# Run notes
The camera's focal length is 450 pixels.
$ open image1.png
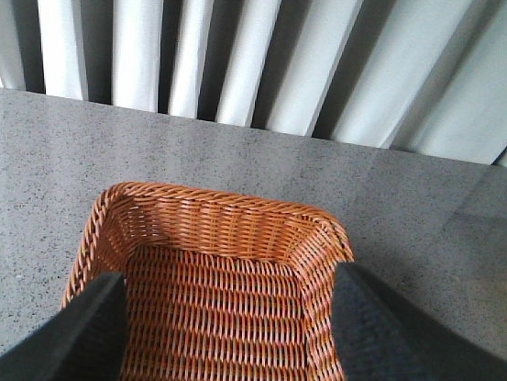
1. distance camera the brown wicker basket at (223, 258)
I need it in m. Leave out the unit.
0.463
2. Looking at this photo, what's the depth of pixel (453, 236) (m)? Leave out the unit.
0.585
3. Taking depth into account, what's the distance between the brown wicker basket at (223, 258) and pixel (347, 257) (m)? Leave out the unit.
0.124
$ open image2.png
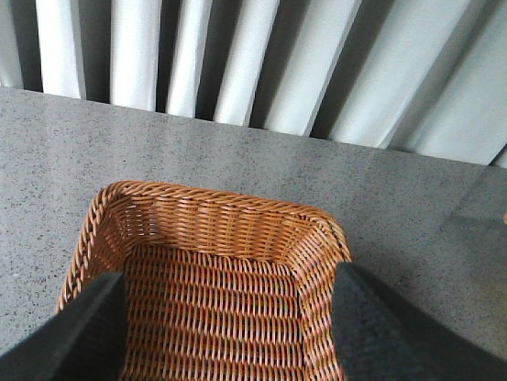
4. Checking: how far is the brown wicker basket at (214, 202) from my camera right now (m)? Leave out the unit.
0.445
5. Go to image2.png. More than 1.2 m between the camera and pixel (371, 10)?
nope
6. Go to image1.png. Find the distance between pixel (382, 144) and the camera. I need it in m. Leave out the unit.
0.696
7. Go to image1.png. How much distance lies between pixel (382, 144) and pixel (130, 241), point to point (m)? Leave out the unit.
0.426
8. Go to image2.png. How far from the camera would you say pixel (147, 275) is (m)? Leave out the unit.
0.427
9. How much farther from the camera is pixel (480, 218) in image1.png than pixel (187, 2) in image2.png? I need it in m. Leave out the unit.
0.096
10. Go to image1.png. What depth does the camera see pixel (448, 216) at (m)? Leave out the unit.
0.612
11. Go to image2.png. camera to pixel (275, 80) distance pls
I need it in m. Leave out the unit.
0.626
